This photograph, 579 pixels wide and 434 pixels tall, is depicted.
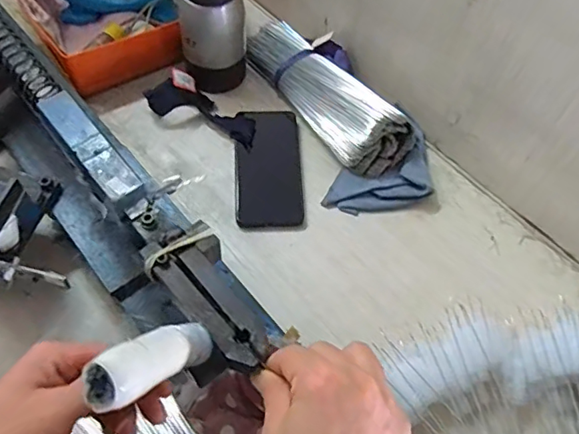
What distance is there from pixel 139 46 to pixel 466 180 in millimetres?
438

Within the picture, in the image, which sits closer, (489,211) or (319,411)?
(319,411)

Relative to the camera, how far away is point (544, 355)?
481 millimetres

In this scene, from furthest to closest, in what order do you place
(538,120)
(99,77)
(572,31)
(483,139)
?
(99,77), (483,139), (538,120), (572,31)

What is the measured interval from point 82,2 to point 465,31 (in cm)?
51.4

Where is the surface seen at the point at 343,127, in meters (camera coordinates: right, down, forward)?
(0.063, -0.105, 0.591)

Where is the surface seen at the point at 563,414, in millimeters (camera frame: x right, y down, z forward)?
(253, 182, 476)

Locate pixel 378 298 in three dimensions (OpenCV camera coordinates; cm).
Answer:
(9.4, 8.6, 54.0)

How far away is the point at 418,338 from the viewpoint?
498mm

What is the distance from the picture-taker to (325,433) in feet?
0.862

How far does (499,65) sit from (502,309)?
0.820 feet

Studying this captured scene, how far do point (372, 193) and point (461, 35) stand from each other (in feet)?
0.632

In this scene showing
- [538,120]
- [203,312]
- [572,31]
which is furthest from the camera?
[538,120]

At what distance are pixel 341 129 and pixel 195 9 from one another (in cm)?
21.8

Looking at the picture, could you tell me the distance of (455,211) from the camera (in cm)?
59.6

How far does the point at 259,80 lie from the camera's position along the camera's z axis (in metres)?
0.683

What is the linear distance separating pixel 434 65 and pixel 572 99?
158 millimetres

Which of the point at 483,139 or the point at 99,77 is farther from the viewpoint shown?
the point at 99,77

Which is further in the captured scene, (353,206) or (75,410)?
(353,206)

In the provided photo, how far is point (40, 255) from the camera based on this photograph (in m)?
0.510

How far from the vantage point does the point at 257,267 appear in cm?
54.5

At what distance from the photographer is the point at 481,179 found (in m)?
0.614

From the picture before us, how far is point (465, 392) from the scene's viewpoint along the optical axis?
1.527 feet
